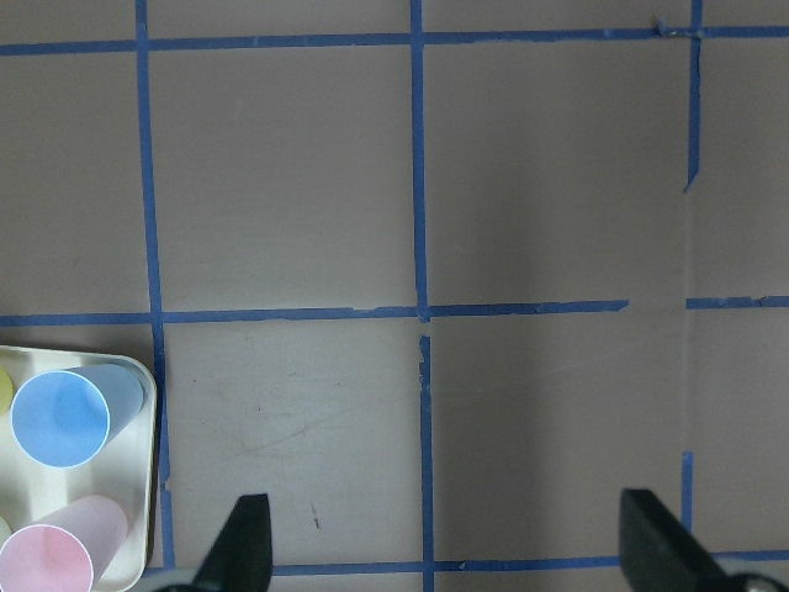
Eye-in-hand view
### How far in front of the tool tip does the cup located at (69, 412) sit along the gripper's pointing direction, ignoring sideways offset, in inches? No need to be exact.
about 12 inches

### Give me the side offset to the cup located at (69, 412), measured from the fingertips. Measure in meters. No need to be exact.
0.29 meters to the left

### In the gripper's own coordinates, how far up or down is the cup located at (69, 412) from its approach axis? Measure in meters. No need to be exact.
0.08 meters down

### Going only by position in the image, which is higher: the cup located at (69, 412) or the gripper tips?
the cup located at (69, 412)

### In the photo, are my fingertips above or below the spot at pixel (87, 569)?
above

